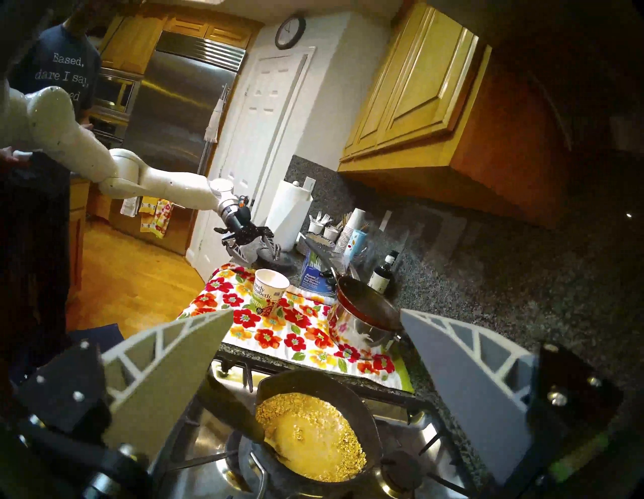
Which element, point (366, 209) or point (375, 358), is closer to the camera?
point (375, 358)

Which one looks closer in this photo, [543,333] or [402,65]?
[543,333]

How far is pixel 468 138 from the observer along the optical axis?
35.9cm

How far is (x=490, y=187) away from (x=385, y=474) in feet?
1.582

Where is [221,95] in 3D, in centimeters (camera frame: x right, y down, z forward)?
(-87.9, -138.0, 206.5)

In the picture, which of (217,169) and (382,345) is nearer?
(382,345)

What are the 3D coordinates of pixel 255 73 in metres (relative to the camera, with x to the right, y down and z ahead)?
(-0.533, -1.496, 1.936)

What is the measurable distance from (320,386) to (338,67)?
70.15 inches

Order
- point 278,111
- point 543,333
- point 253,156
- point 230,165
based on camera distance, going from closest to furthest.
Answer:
1. point 543,333
2. point 278,111
3. point 253,156
4. point 230,165

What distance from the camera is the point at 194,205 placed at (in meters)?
0.723

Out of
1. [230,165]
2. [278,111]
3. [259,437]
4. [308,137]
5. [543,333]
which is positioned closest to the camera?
[259,437]

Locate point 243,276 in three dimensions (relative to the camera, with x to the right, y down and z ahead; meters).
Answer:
(-0.227, 0.090, 0.742)

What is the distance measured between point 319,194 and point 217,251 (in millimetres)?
1058

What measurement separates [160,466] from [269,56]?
2.436 m

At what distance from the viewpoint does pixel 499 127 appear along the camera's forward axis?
1.169ft

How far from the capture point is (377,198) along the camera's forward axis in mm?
1511

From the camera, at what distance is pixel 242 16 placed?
1.876 m

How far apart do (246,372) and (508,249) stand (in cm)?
60.2

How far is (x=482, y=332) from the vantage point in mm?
75

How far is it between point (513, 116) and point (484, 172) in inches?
4.52

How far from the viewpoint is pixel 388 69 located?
102.3 cm

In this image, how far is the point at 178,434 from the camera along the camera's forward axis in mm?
252

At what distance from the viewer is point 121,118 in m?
2.054
